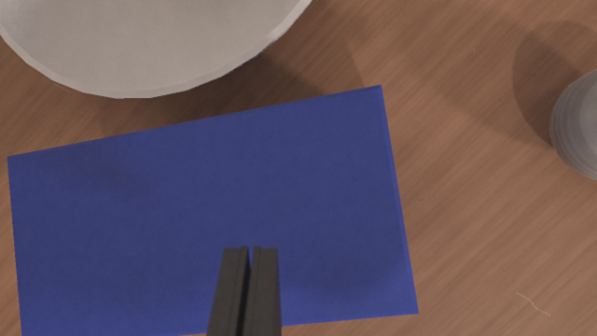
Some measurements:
The difference in camera distance, the point at column 456, row 243 minus the block near column 201, row 195, is 6.5 centimeters.
The depth of the point at column 92, row 5 is 21.1 centimeters.
The segment joining the point at column 207, row 306 and the block near column 201, row 195 has a length of 3.0 centimeters.
